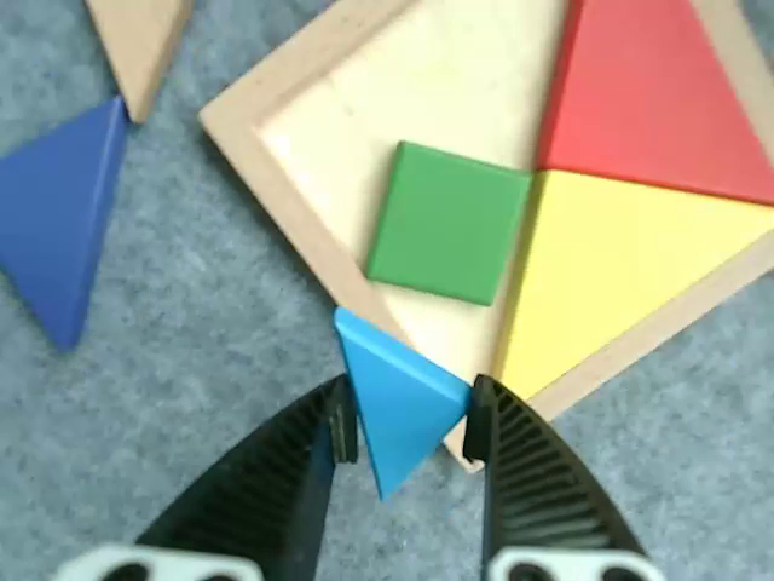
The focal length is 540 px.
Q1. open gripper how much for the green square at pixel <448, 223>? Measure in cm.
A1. Looks like 3.5 cm.

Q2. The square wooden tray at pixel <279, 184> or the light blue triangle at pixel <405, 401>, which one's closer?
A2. The light blue triangle is the nearer one.

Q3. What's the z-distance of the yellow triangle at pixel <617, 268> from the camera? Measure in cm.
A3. Estimated at 14.5 cm.

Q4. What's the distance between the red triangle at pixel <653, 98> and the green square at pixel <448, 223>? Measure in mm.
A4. Approximately 59 mm.

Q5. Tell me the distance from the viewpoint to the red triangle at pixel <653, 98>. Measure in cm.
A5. About 13.5 cm.

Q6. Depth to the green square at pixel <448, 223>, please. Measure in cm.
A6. Approximately 13.8 cm.

